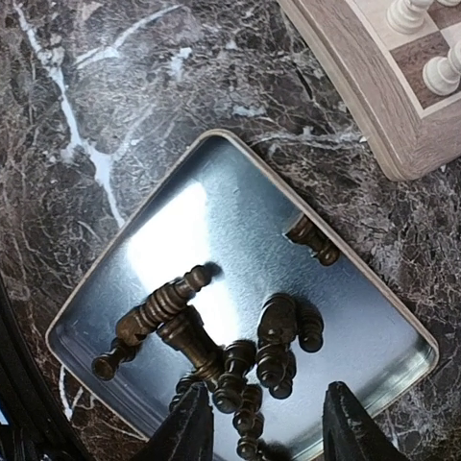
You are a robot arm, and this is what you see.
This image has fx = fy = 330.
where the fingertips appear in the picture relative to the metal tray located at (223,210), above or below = below
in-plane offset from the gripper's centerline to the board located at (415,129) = 6.3cm right / 7.2cm up
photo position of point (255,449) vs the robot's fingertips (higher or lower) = lower
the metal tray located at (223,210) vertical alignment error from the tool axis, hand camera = 2.7cm up
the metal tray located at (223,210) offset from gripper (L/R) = 2.2cm left
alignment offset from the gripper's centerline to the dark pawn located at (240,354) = 1.4cm left / 3.6cm down
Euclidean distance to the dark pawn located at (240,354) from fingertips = 6.6cm
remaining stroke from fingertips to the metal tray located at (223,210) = 8.7cm
